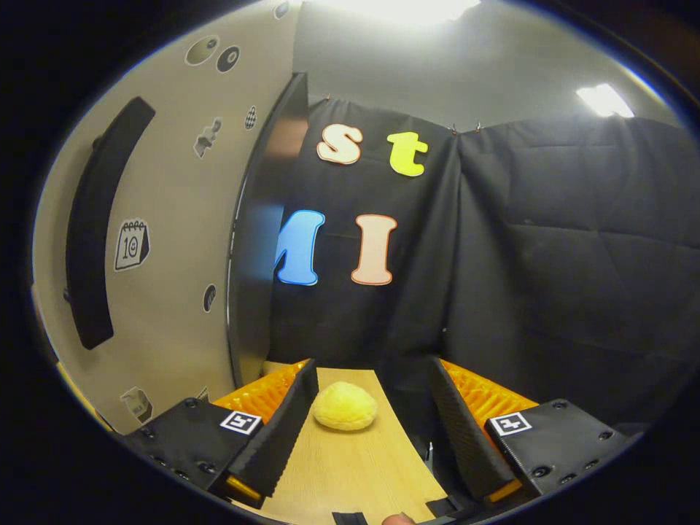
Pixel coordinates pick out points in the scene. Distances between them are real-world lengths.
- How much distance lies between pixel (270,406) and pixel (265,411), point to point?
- 0.005 m
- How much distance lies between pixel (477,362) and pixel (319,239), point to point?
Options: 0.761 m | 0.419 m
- 0.761 m
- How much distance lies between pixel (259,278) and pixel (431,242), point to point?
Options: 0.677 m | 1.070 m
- 0.677 m
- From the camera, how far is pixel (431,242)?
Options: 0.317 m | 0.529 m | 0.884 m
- 0.884 m
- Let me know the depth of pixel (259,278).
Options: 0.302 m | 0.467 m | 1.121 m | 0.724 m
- 0.467 m
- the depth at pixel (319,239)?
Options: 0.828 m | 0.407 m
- 0.828 m
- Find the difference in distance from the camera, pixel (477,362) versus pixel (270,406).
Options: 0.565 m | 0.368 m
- 0.565 m
